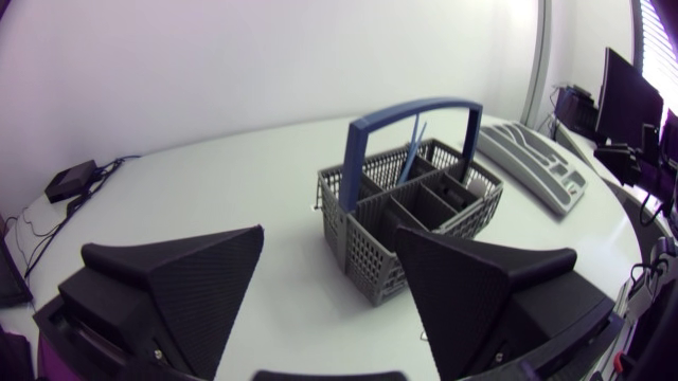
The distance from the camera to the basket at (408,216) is 25.9 cm.
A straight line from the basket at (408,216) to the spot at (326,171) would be 11.4 cm long.
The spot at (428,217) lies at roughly 28.6 cm from the camera.
